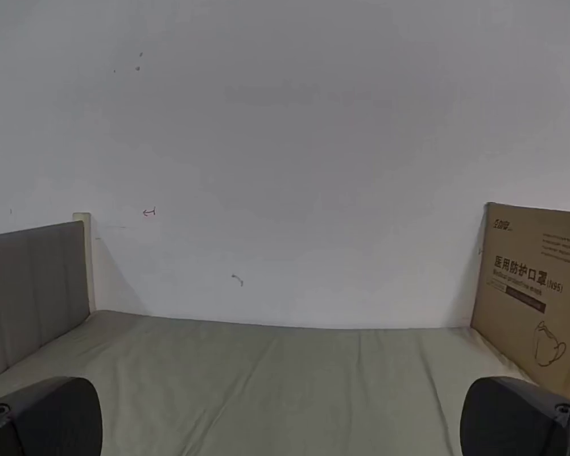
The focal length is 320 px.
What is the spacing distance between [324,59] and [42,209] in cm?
126.6

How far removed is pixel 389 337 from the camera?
105.5cm

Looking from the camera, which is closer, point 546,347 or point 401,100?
point 546,347

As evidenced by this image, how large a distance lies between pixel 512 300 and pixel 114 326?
1.374 m

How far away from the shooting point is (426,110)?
42.05 inches

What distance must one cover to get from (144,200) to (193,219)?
0.663 feet

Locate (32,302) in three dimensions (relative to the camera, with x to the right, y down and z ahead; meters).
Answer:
(-0.742, 0.220, 0.747)

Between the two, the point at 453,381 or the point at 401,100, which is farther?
the point at 401,100

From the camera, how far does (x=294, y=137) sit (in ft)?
3.562

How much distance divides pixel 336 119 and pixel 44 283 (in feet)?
3.638

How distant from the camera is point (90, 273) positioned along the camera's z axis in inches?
43.73

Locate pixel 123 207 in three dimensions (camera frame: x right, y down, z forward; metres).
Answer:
(-0.600, -0.078, 1.107)

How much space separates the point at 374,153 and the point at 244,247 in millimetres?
567

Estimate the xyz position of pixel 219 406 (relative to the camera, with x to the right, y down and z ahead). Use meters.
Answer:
(-0.146, 0.401, 0.644)

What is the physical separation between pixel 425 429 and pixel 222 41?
1323mm

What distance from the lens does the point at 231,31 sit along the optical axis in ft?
3.409

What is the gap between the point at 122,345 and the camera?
87.4 cm

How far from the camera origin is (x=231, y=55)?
105.0 centimetres

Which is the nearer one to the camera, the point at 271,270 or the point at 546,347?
the point at 546,347

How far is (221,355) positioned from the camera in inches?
35.02

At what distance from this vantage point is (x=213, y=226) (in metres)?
1.118
